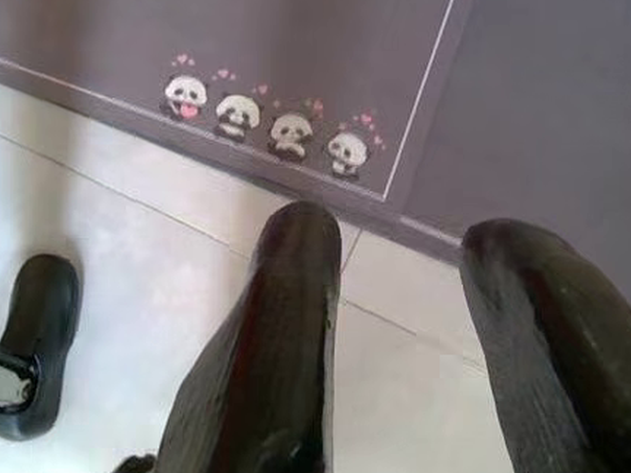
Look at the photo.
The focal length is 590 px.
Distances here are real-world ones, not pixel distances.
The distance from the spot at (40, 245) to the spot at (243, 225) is 221 mm.
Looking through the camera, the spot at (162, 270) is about 653 mm away.
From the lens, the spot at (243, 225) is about 659 mm away.
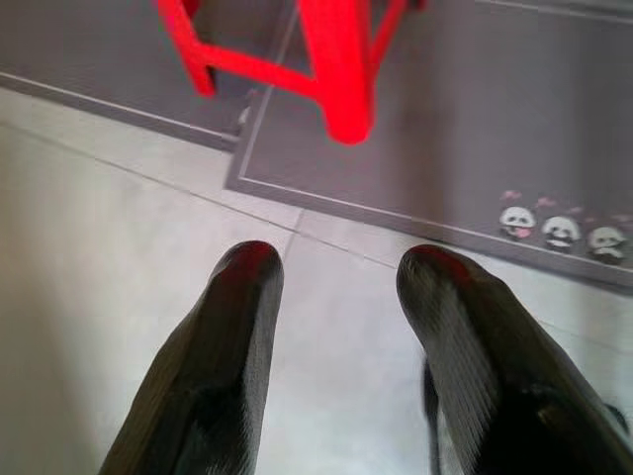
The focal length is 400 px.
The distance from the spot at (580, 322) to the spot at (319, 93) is 500 mm.
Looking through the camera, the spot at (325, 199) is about 653 mm away.
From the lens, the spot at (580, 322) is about 585 mm away.
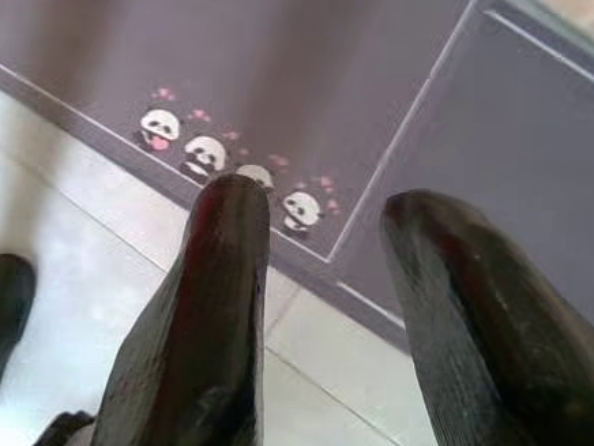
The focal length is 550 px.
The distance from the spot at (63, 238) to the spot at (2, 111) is 168 mm.
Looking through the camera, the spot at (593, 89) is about 708 mm away.
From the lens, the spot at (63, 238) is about 625 mm away.
